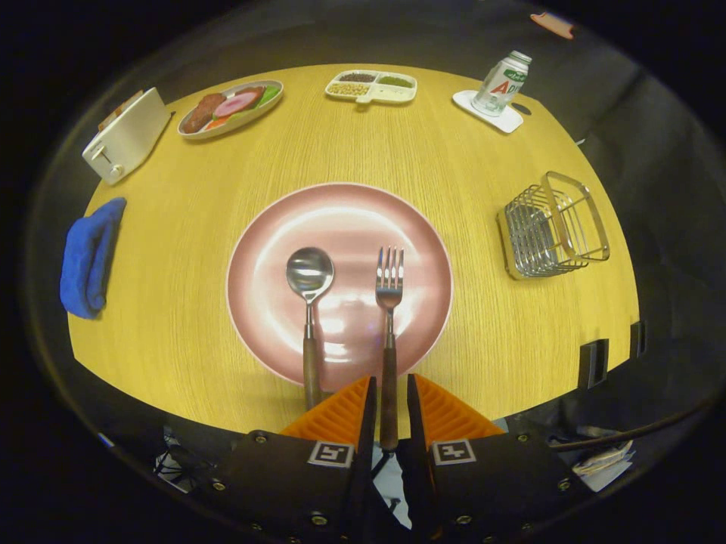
3D dist the wooden-handled steel spoon at pixel <309, 302> to the round pink plate at pixel <426, 249> (inches) ... 4.8
the round pink plate at pixel <426, 249> distance to camera (inches) ... 9.0
the steel fork at pixel <389, 317> observed depth (inches) ... 8.4
